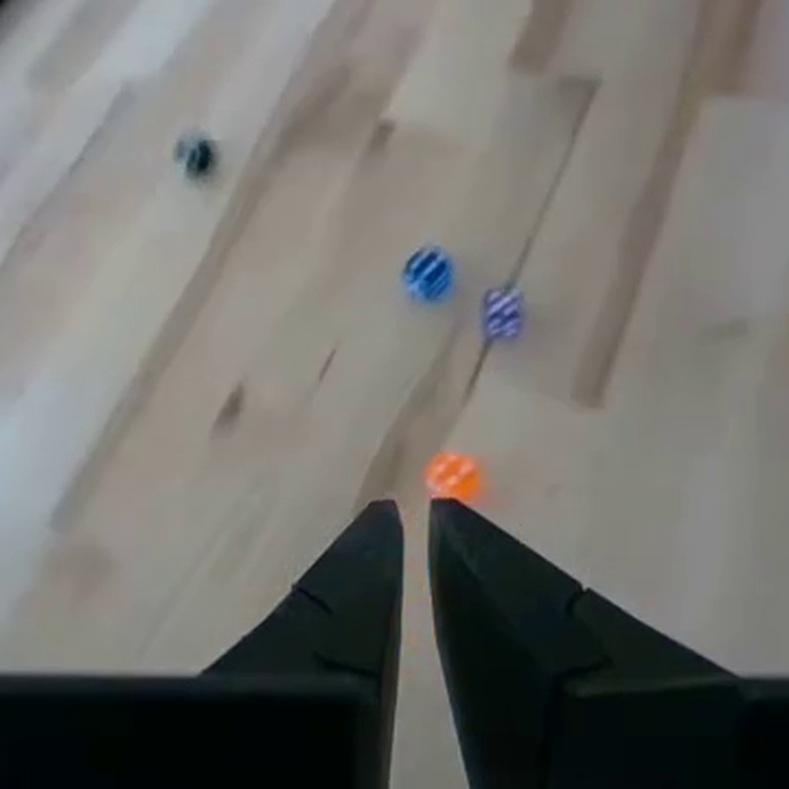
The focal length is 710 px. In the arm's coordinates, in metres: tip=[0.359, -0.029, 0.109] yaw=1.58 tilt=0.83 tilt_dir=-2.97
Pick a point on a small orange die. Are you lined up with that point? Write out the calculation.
Small orange die: pixel (454, 470)
Going straight down, the gripper lands at: (458, 643)
Gap right in the picture ≈ 0.004 m
Gap up in the picture ≈ 0.056 m
Picture right, in the arm's axes = (cos(yaw), sin(yaw)) = (cos(1.58), sin(1.58)) = (-0.009, 1.000)
Picture up, in the arm's axes = (-sin(yaw), cos(yaw)) = (-1.000, -0.009)
Move = gap right × picture right + gap up × picture up = 0.004 × (-0.009, 1.000) + 0.056 × (-1.000, -0.009) = (-0.056, 0.003) m
Target = tip + move = (0.359, -0.029) + (-0.056, 0.003) = (0.303, -0.026) m
Distance to move = √((-0.056)² + 0.003²) = 0.056 m
Lined up (within 0.02 m)? 0.056 ≥ 0.02, so no
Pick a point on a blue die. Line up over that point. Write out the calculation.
Blue die: pixel (428, 266)
Going straight down, the gripper lands at: (458, 643)
Gap right in the picture ≈ -0.001 m
Gap up in the picture ≈ 0.136 m
Picture right, in the arm's axes = (cos(yaw), sin(yaw)) = (cos(1.58), sin(1.58)) = (-0.009, 1.000)
Picture up, in the arm's axes = (-sin(yaw), cos(yaw)) = (-1.000, -0.009)
Move = gap right × picture right + gap up × picture up = -0.001 × (-0.009, 1.000) + 0.136 × (-1.000, -0.009) = (-0.136, -0.002) m
Target = tip + move = (0.359, -0.029) + (-0.136, -0.002) = (0.223, -0.031) m
Distance to move = √((-0.136)² + (-0.002)²) = 0.136 m
Lined up before moving (within 0.02 m)? 0.136 ≥ 0.02, so no
